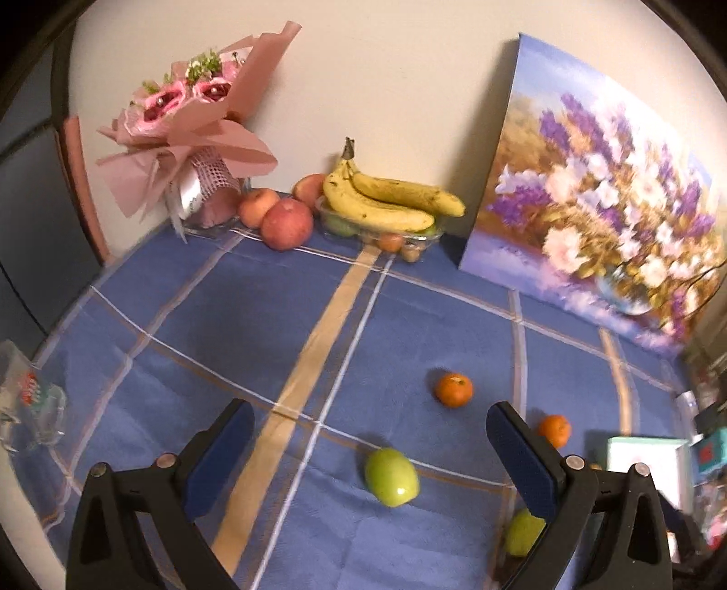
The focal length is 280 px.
In camera coordinates, the point at x=421, y=241 has a depth of thirty-nine centimetres.
Taking depth into account, the point at x=394, y=338 and the point at x=420, y=217 are eighteen centimetres apart.
Along the depth axis, the point at x=420, y=217 lies beyond the point at x=268, y=394 by fourteen centimetres.
The point at x=348, y=523 is at a depth of sixteen centimetres.
